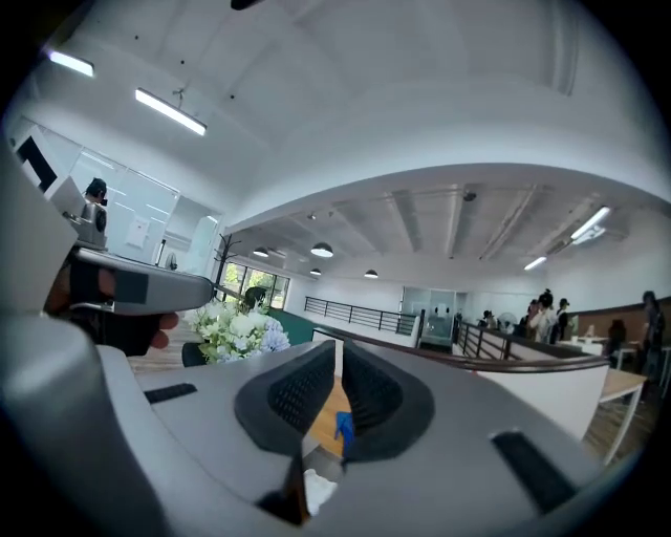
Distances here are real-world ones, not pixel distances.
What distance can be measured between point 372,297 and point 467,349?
4.26 metres

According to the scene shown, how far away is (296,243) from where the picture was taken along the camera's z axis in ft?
24.23

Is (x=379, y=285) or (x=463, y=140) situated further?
(x=379, y=285)

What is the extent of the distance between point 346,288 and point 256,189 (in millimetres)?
6072

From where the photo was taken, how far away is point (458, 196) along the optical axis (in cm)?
255.7

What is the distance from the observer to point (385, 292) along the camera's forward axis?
6.74 metres

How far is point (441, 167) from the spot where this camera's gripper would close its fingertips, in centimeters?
123.2

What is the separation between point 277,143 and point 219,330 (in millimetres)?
3317

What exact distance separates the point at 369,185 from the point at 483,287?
20.498ft

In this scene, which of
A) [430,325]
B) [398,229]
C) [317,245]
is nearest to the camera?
[317,245]

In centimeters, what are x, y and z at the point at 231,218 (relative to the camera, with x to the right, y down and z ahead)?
(-217.2, -96.5, 281.2)

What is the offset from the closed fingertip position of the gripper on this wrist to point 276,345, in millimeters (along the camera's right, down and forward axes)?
(-103, 90, 150)

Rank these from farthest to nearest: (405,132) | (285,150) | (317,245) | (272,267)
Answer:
(272,267) → (317,245) → (285,150) → (405,132)

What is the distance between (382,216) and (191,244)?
15.756 feet

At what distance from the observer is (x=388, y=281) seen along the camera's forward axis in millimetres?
6672

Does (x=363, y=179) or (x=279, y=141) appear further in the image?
(x=279, y=141)

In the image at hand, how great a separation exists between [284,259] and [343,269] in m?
2.88

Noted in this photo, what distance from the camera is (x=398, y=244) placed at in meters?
5.73

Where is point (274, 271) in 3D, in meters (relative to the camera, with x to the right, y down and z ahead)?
(-3.031, 0.246, 7.256)

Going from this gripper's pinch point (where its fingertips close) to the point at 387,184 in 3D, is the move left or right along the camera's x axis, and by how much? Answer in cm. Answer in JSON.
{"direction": "right", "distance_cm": 39.5}

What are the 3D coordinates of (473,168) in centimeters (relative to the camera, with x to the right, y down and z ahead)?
(88.0, -63.5, 74.3)

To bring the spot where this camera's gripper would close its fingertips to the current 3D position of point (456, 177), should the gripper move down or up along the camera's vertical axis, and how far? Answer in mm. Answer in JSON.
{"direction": "up", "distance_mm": 669}

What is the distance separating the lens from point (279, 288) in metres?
8.12

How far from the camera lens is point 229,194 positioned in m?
2.76

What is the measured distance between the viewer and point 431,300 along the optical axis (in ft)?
20.20

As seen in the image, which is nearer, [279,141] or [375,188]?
[375,188]

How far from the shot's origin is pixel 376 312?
262.24 inches
